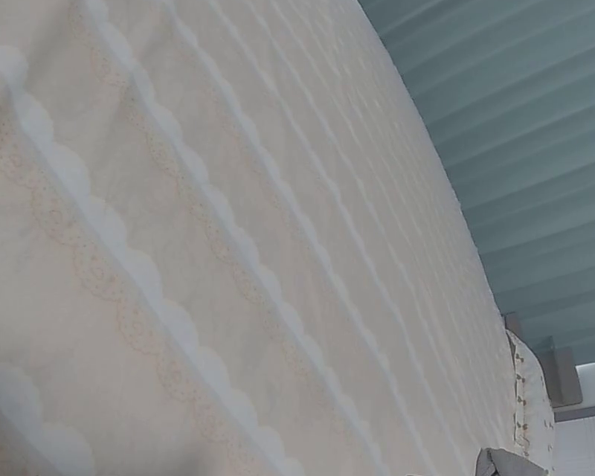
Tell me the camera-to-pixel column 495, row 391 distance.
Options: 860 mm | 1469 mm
860 mm
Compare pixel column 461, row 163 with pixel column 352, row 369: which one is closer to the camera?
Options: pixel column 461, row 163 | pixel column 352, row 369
pixel column 352, row 369
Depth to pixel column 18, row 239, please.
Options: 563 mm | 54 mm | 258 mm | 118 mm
118 mm
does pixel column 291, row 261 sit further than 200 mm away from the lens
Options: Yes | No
Yes
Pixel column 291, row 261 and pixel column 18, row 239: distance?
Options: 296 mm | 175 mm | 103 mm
175 mm
